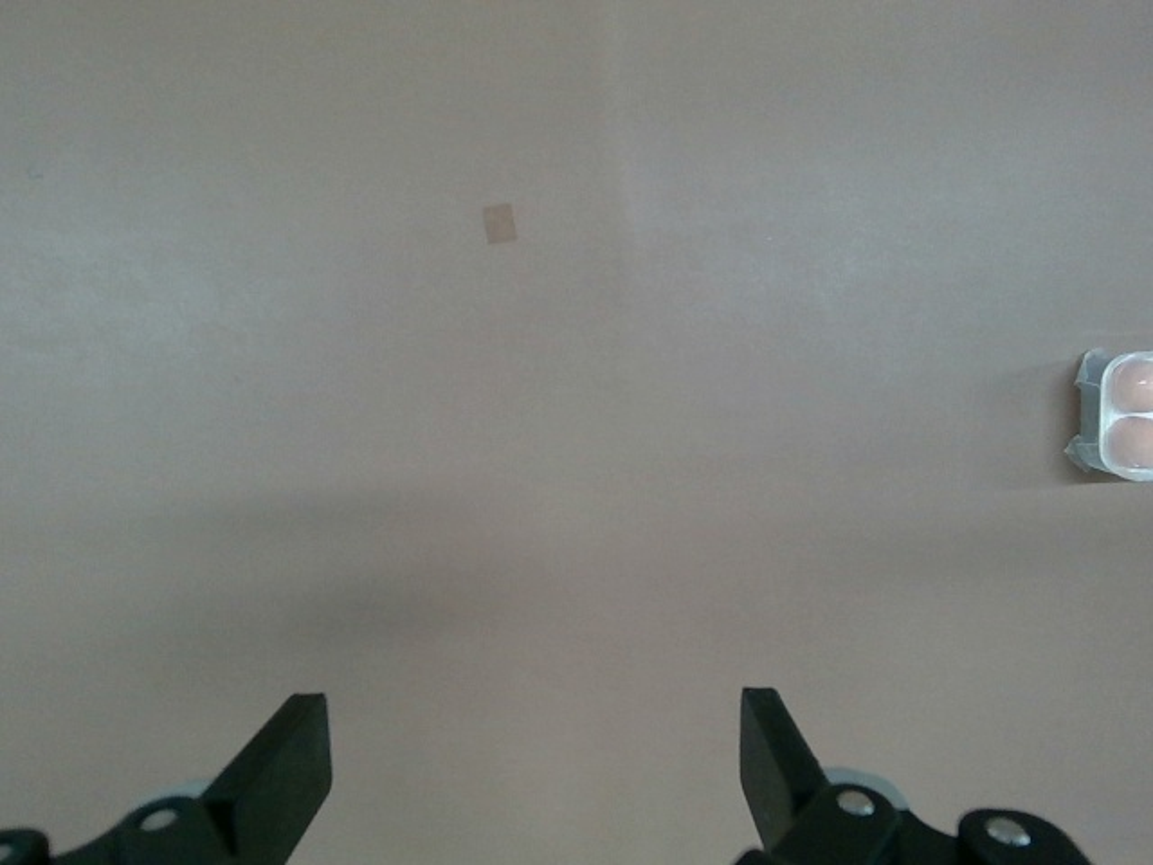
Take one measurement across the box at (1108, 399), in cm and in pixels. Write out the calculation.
True size ≈ 9.6 cm
Opposite edges: (1108, 355), (1108, 474)
Size in pixels = 474 − 355 = 119 px
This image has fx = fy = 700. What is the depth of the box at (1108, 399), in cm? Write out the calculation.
Distance = focal length × true size / size in pixels = 700 × 9.6 / 119 = 56.5 cm
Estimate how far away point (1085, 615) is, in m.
0.604
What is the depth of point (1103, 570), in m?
0.599
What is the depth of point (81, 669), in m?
0.593
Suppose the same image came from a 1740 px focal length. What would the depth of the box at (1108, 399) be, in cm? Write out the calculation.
Distance = focal length × true size / size in pixels = 1740 × 9.6 / 119 = 140.4 cm
